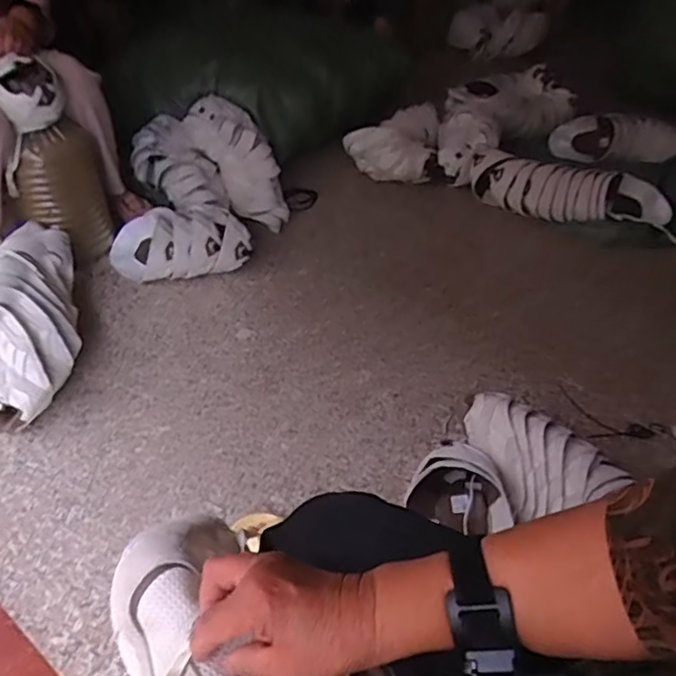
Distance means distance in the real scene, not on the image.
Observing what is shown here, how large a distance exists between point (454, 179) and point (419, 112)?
264mm

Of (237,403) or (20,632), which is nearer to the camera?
(20,632)

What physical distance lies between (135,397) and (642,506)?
987mm

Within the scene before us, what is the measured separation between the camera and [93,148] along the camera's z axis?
1.411 metres

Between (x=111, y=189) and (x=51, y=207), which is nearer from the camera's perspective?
(x=51, y=207)

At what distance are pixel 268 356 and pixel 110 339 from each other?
0.337 metres

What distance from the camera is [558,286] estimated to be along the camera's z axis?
4.330ft

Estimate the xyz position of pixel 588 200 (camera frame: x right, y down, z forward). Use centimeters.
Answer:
(58.5, -32.1, 139.4)

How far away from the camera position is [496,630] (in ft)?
1.095

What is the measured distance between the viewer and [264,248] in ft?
4.859

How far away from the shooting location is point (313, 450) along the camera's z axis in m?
1.044

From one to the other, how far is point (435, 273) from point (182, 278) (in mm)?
582

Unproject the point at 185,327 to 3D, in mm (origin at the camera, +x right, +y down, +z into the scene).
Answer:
(-327, -22, 1280)

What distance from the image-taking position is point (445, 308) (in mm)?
1317

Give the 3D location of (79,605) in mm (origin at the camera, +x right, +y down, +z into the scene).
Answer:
(-366, 379, 844)

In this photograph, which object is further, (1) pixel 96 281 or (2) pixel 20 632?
(1) pixel 96 281

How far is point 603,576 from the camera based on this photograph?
1.028 ft

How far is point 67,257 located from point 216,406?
0.488 meters

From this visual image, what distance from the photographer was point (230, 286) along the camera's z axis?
4.535 ft

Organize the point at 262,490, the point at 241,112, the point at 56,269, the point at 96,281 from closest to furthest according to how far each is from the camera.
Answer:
the point at 262,490 → the point at 56,269 → the point at 96,281 → the point at 241,112

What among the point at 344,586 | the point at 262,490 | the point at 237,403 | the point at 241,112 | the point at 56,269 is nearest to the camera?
the point at 344,586

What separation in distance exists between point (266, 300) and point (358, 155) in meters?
0.639

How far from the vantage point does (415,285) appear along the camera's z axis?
1.357 m
